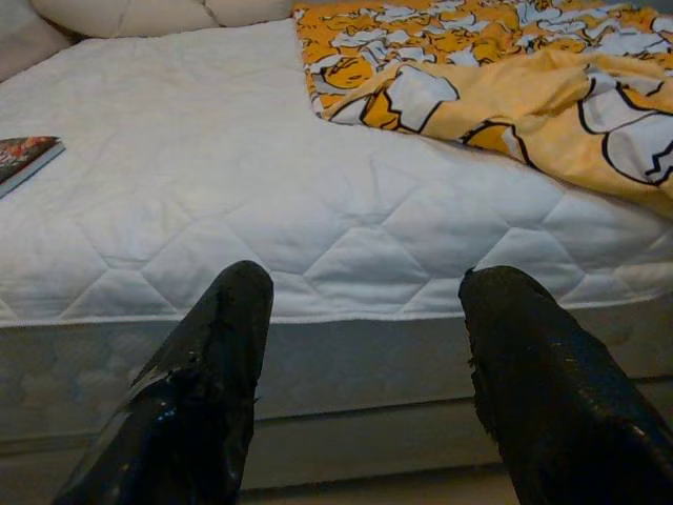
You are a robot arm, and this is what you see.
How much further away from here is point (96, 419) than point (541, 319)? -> 20.3 in
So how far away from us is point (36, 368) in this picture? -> 20.5 in
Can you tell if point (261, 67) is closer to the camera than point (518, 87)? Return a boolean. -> false
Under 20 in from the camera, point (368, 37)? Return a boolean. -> false
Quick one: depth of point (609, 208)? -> 19.7 in
